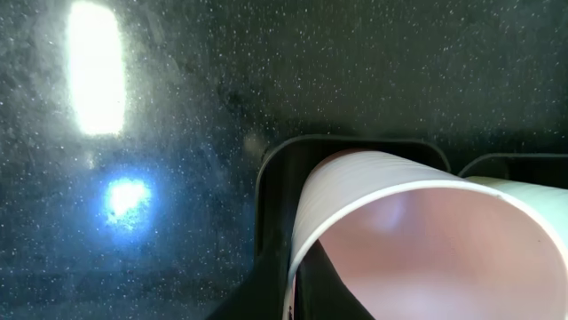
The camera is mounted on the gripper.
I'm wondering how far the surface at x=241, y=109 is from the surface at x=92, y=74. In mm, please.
72

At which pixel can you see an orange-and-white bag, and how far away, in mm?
Not in the image

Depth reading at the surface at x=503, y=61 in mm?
179

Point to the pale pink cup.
x=417, y=240

